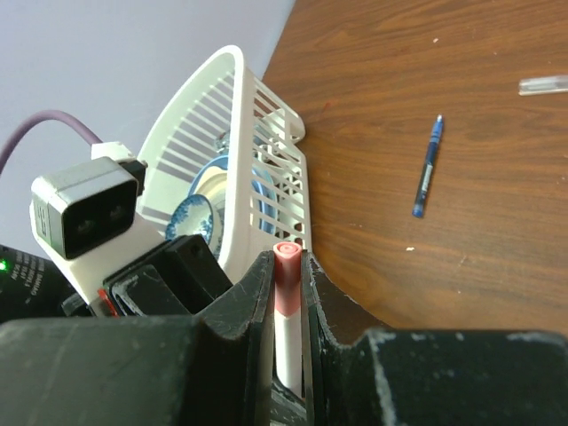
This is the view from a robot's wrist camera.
Q: Depth check: which is nearer the camera, pixel (514, 311) or pixel (351, 310)?
A: Pixel (351, 310), it seems.
Q: In this picture, how far from the camera is pixel (385, 282)? I need it in centimeters.
A: I'd estimate 37.6 centimetres.
Q: Determine whether pixel (262, 284) or pixel (215, 387) is closer to the camera.
A: Pixel (215, 387) is nearer the lens.
Q: Tell me the distance between the camera and pixel (412, 130). I need it in centimeters.
A: Around 41.9 centimetres.
Q: Give an estimate of the distance between pixel (412, 130) and pixel (444, 283). I need it in centimeters.
A: About 18.9 centimetres, straight-line.
Q: Estimate depth: pixel (444, 283). I need it in centimeters.
A: The camera is 33.3 centimetres from pixel (444, 283).
